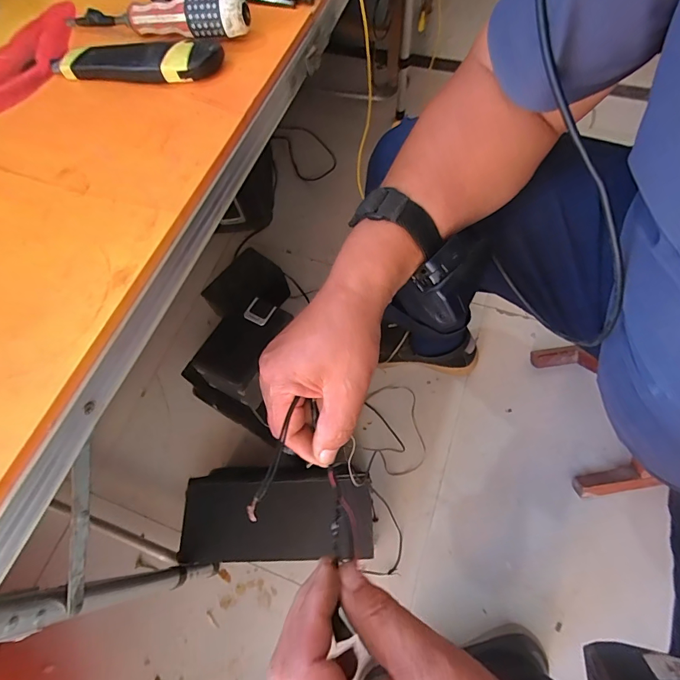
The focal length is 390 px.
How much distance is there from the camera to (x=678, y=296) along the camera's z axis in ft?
0.706

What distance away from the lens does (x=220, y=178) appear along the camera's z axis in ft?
1.025

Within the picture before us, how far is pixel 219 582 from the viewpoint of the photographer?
643 mm

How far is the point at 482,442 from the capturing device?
2.364 feet

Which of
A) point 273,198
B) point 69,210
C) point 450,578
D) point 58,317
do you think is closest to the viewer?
point 58,317

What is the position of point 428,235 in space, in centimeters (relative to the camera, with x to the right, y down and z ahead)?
(6.4, -7.6, 28.4)

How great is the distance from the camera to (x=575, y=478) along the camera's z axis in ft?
2.193

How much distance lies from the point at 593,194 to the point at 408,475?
1.716ft

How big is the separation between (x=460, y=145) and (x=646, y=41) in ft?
0.346

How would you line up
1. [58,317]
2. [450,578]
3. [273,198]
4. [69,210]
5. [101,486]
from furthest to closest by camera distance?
[273,198]
[101,486]
[450,578]
[69,210]
[58,317]

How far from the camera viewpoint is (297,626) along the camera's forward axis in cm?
17.9

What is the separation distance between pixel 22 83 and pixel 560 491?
889 millimetres

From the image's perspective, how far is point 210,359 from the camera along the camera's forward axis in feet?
2.013

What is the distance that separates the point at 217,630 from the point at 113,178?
662 millimetres

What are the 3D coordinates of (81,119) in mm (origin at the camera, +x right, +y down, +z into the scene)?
(-213, -182, 323)

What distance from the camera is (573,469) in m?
0.685

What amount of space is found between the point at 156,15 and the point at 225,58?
0.248 feet

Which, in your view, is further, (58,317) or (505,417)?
(505,417)

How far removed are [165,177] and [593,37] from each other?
28.2 centimetres

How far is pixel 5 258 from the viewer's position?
0.271 m

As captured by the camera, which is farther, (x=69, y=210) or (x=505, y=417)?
(x=505, y=417)

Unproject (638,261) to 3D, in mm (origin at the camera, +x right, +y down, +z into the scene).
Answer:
(188, -50, 247)

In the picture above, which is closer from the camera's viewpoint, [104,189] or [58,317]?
[58,317]
